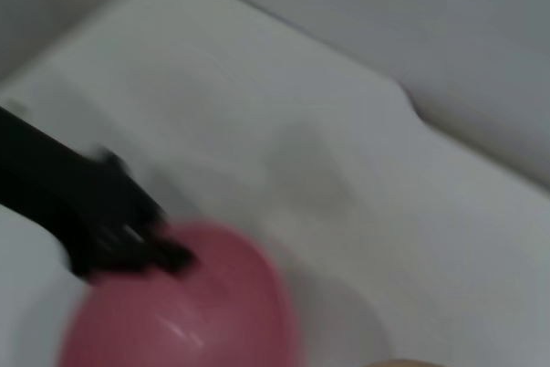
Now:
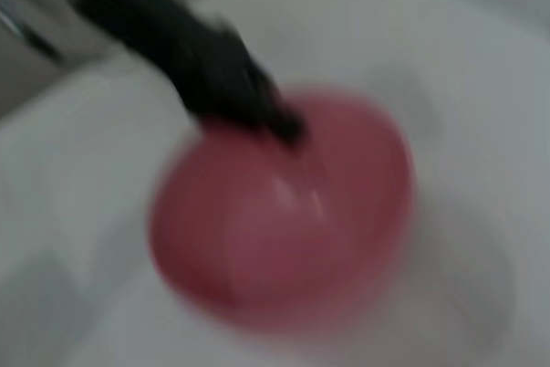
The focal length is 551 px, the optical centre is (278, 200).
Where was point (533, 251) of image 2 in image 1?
[412, 329]
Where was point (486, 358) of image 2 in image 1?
out of view
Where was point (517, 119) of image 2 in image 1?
[394, 191]
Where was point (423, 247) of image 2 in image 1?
[315, 329]
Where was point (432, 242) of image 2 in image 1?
[323, 322]
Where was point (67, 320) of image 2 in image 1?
out of view
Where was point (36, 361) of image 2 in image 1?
out of view
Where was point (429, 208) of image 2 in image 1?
[318, 286]
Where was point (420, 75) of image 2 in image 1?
[305, 144]
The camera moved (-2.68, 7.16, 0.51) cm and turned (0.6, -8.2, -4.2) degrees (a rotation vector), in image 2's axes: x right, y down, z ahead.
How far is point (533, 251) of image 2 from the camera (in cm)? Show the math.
Match in image 1: (412, 329)
Lens distortion: small
Without the rotation = (412, 329) rotated by (-0.6, 8.2, 4.2) degrees = (489, 354)
Parallax in y = 354 - 251 = 103 px
Pixels from centre = 354 - 200 = 154 px
Depth = (focal length * move down - pixels from centre * move ahead) / parallax = (551 * 7.16 - 154 * 0.51) / 103 = (3945.16 - 78.54) / 103 = 3866.62 / 103 = 37.5 cm
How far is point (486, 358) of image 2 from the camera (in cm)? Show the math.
Match in image 1: out of view, so can't triangulate
Depth ~ 33.8 cm
